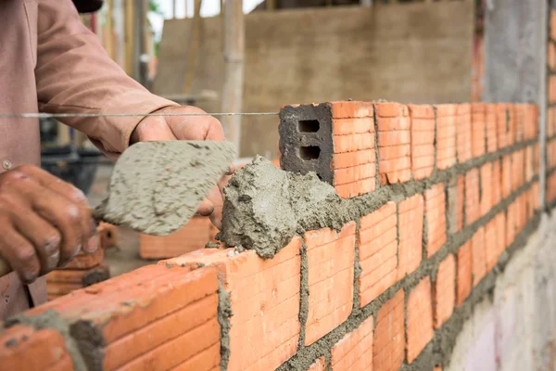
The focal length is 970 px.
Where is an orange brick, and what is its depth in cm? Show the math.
Position in the image: (329, 279)
Endpoints: (322, 336), (334, 231)
Size in pixels = sqrt((334 - 322)**2 + (336 - 231)**2) = 106 px
Actual size ~ 9.0 cm
Distance = focal length * actual size / size in pixels = 970 * 9.0 / 106 = 82.4 cm
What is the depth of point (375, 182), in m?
0.931
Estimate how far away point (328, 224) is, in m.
0.816
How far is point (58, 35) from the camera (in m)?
0.918
